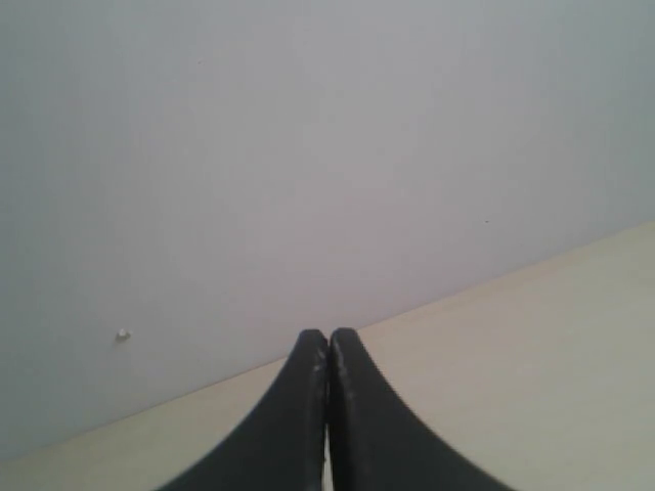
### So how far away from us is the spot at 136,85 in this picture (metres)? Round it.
0.63 metres

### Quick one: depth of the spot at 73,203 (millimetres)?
693 millimetres

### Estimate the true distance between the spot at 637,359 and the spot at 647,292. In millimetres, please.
112 millimetres

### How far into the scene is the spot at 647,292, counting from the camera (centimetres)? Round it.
53 centimetres

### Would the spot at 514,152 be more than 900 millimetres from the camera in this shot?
no

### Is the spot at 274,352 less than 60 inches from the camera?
yes

